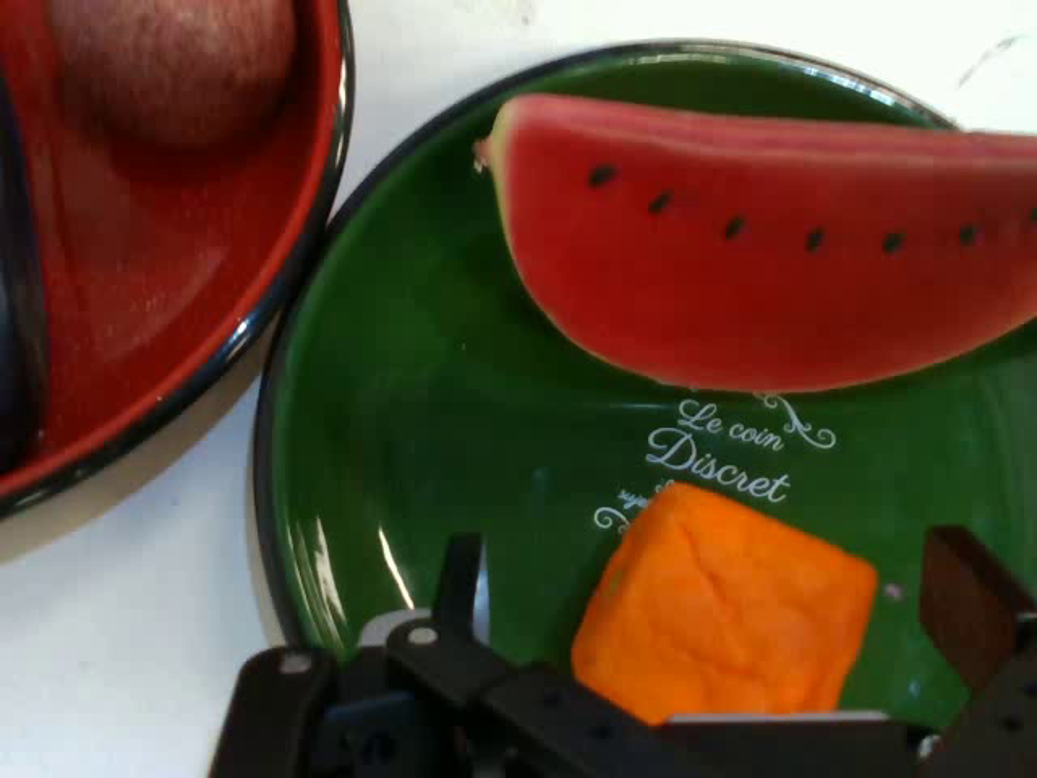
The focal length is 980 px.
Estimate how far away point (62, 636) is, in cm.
23.9
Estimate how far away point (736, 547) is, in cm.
21.2
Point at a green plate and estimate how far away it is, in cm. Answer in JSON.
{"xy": [420, 422], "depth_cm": 25.7}
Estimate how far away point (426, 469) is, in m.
0.253
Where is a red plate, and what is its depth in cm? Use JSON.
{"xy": [162, 308], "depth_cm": 26.3}
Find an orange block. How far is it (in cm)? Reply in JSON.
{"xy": [721, 624], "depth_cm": 20.3}
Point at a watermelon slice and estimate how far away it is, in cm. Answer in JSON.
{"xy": [762, 269], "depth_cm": 21.7}
